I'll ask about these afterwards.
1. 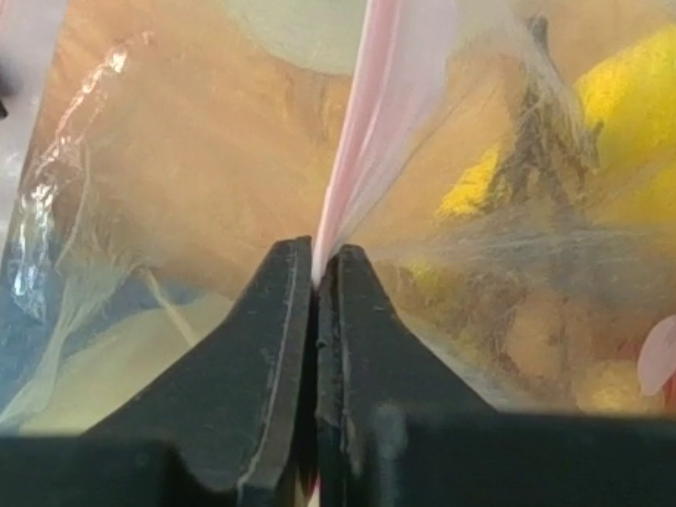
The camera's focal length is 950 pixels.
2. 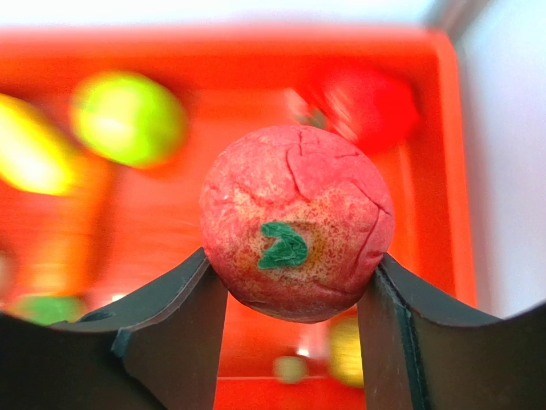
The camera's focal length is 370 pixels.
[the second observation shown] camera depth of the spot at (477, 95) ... 29 cm
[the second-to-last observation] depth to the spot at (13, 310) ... 21 cm
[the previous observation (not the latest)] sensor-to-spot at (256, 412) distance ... 8 cm
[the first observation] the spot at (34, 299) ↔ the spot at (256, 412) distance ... 14 cm
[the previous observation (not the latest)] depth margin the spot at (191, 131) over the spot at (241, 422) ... 13 cm
